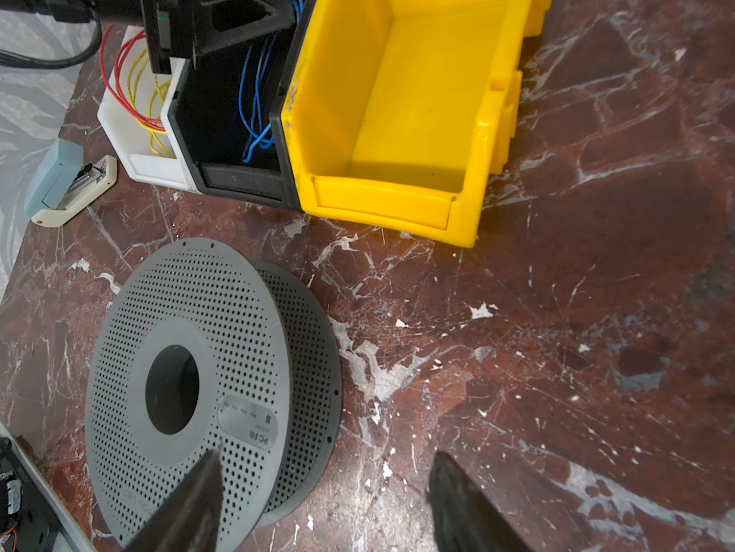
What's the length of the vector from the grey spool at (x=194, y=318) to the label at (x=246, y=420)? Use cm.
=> about 7.6 centimetres
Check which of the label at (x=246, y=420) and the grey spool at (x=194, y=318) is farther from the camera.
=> the grey spool
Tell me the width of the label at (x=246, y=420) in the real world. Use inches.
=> about 0.8 inches
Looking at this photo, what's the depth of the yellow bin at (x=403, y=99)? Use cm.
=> about 25.3 centimetres
